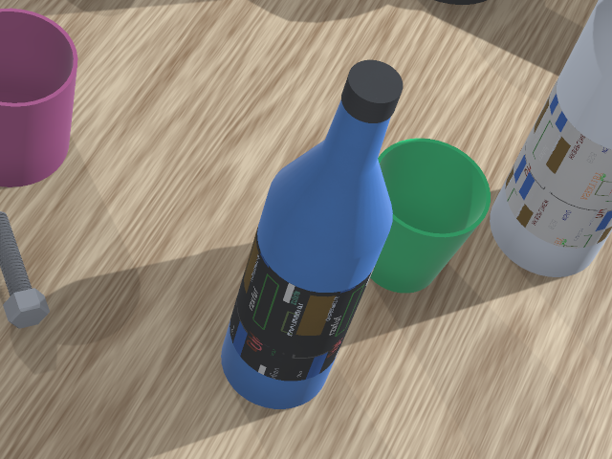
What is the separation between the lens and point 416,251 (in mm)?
1008

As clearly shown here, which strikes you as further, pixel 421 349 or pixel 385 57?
pixel 385 57

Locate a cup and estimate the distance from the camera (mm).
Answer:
(428, 204), 1075 mm

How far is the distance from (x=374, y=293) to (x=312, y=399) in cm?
10.3

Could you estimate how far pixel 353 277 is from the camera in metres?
0.868

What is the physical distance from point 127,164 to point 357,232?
300 mm

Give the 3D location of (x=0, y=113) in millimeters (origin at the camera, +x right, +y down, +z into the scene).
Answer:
(-206, -78, 985)

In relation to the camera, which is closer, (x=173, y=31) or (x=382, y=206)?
(x=382, y=206)

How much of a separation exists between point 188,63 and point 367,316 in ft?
0.851

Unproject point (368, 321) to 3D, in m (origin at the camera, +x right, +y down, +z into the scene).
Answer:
(0.045, 0.066, 1.048)

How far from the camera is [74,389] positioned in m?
0.972

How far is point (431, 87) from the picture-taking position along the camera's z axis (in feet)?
3.906

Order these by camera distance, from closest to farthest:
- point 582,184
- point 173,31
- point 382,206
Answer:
1. point 382,206
2. point 582,184
3. point 173,31

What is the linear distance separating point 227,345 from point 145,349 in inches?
2.31

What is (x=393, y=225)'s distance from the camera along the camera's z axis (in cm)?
99.4

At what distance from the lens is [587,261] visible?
43.39 inches

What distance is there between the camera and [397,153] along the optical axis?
1.032 metres

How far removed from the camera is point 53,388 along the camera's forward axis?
3.179 feet
